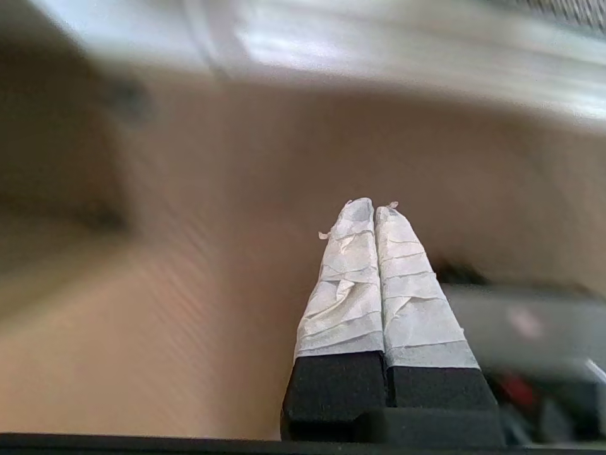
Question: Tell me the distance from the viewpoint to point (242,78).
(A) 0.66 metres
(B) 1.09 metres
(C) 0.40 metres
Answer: A

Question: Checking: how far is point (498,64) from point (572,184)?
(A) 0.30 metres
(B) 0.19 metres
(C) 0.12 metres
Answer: A

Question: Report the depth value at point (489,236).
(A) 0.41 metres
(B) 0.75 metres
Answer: B

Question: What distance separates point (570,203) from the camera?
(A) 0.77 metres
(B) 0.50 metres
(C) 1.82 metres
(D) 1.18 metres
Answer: A

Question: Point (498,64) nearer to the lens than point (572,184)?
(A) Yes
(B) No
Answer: A

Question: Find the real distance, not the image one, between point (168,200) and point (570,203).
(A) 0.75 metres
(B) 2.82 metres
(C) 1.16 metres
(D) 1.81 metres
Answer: A

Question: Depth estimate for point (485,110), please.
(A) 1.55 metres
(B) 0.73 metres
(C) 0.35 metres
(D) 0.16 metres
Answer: B

